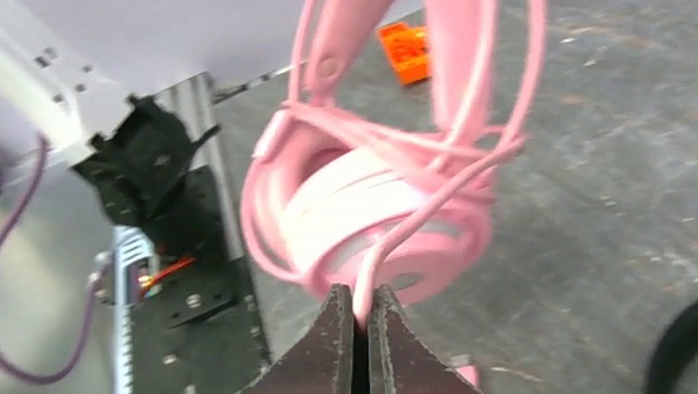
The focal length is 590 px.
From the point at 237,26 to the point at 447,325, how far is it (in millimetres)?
525

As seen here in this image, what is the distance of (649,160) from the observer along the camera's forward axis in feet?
1.531

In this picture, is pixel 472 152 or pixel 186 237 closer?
pixel 472 152

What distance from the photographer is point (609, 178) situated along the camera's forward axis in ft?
1.533

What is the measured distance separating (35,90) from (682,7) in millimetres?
591

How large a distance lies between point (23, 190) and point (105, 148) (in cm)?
37.0

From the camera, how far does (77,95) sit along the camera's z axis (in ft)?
1.459

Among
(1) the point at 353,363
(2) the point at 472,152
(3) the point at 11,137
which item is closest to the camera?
(1) the point at 353,363

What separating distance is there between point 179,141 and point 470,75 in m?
0.307

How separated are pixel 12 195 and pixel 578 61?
681 mm

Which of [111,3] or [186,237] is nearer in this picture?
[186,237]

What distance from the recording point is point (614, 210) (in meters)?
0.445

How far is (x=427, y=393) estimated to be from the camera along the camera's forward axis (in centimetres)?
7.9

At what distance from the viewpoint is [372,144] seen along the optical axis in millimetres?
263

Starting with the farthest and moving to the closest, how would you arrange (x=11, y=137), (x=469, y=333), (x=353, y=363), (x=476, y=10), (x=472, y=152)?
(x=11, y=137) → (x=469, y=333) → (x=476, y=10) → (x=472, y=152) → (x=353, y=363)

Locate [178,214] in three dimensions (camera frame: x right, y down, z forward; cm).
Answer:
(-14.9, 1.6, 52.0)

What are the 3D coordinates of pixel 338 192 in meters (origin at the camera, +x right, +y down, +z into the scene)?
(-0.004, -0.002, 0.260)

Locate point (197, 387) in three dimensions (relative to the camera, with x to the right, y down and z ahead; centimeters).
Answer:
(-11.8, 14.9, 45.3)

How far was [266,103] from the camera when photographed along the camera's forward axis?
70.9 centimetres

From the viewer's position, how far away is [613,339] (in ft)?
1.232

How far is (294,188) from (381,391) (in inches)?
10.01

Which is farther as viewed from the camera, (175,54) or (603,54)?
(175,54)

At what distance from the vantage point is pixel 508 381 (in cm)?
37.9
